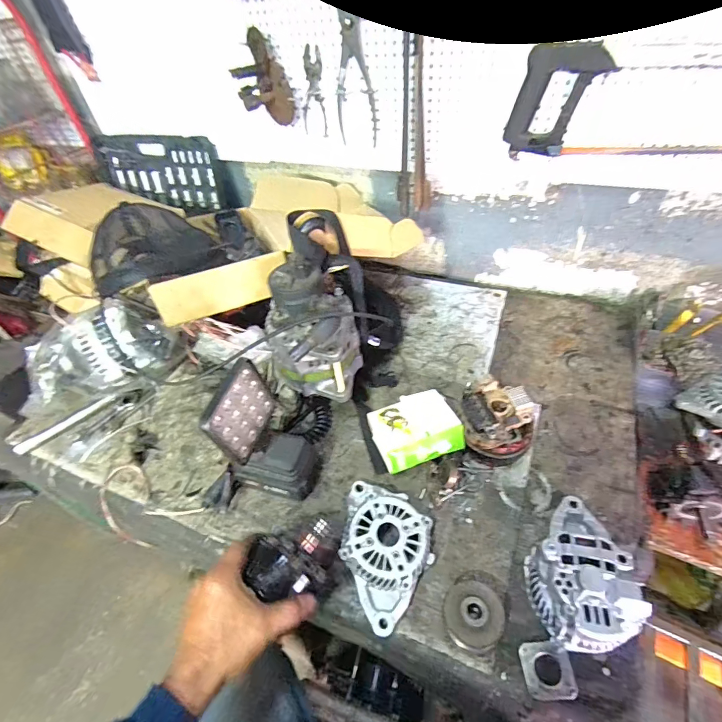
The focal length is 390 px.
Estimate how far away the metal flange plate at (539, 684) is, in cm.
42.6
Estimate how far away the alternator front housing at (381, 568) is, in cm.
51.1
